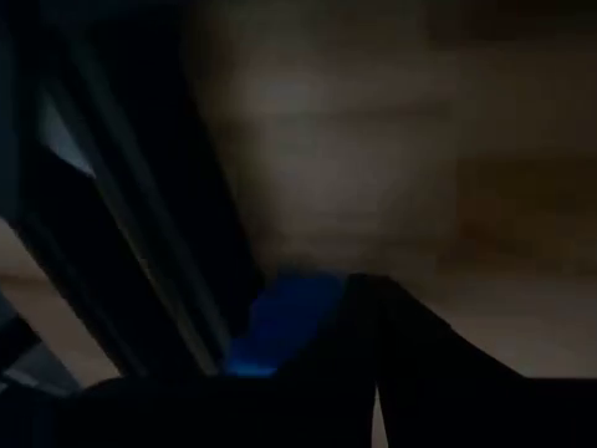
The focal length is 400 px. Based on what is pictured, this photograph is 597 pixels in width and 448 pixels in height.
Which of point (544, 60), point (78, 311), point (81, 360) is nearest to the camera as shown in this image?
point (544, 60)

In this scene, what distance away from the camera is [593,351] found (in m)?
0.091

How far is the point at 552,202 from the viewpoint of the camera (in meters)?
0.077

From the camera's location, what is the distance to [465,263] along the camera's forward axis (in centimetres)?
9.4

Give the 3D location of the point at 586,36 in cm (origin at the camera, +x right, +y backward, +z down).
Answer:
(4.7, -6.0, -3.0)

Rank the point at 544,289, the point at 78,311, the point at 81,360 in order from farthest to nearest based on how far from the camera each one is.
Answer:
the point at 81,360
the point at 78,311
the point at 544,289

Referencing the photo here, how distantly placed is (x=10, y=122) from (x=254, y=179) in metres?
0.058

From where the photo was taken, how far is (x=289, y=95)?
0.298ft

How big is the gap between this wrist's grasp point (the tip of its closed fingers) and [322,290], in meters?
0.016

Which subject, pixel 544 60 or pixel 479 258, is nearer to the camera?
pixel 544 60

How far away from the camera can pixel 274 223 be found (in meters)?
0.115

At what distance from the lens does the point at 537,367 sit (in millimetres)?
102

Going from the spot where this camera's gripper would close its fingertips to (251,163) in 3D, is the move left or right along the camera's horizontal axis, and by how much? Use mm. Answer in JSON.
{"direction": "left", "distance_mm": 33}

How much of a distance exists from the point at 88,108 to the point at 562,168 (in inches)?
3.94

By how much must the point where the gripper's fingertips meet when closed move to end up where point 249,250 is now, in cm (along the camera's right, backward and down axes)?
(-3.6, -1.7, -1.2)

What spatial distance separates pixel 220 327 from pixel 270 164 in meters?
0.051

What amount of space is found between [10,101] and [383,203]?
0.289 feet

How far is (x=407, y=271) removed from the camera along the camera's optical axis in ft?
0.340

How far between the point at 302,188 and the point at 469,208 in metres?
0.041

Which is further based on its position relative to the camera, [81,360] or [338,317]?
[81,360]

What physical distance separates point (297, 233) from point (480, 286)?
0.050 meters

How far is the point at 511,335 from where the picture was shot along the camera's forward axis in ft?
0.328

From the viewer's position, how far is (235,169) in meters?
0.110

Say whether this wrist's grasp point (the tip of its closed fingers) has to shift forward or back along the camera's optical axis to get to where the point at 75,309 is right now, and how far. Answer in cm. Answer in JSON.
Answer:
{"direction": "forward", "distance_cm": 4.9}

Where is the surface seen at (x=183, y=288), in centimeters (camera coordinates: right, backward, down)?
(-3.2, -11.9, 1.8)

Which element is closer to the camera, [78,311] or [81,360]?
[78,311]

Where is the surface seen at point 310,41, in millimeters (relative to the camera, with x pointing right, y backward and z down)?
(3, -82, -37)
